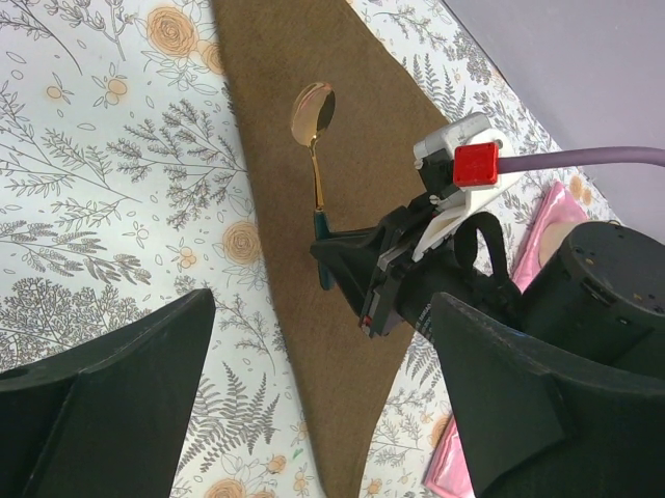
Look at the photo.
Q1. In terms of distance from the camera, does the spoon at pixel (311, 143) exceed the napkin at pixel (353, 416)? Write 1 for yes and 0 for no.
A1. 0

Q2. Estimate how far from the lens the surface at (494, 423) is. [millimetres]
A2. 96

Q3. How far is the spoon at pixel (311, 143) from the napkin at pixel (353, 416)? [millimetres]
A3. 298

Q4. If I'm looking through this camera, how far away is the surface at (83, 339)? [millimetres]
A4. 305

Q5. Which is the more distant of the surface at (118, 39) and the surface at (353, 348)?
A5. surface at (353, 348)

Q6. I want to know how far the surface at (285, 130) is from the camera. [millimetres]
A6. 382

